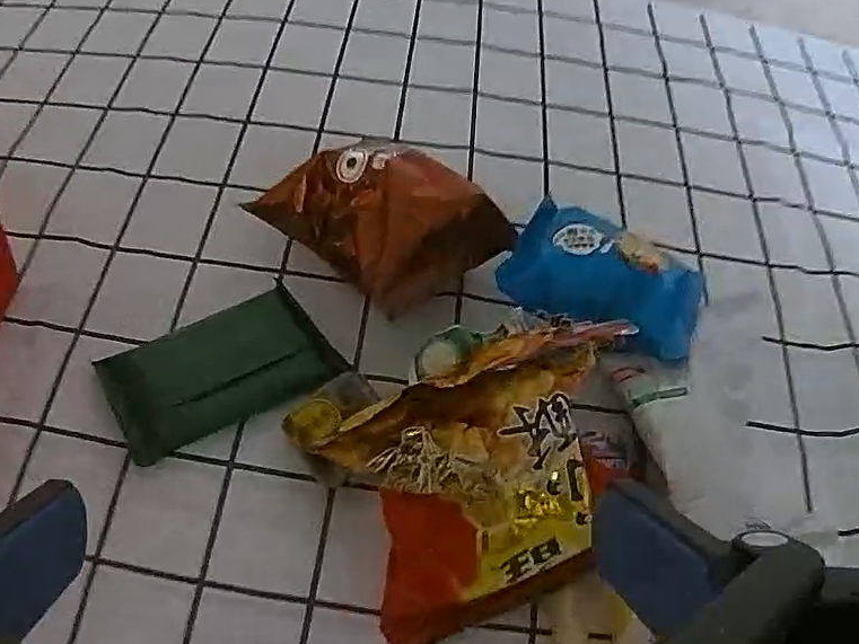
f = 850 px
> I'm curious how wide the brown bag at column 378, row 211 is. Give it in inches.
3.0
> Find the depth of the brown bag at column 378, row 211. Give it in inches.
12.9
